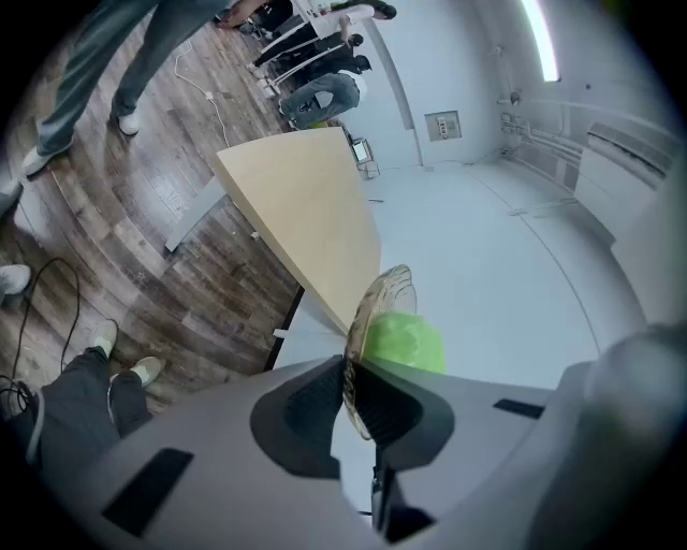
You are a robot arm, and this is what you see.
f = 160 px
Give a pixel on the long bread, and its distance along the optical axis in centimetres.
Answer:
Long bread not found.
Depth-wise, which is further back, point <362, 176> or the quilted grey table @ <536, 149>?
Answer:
No quilted grey table in this image.
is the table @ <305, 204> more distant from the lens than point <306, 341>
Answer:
Nope.
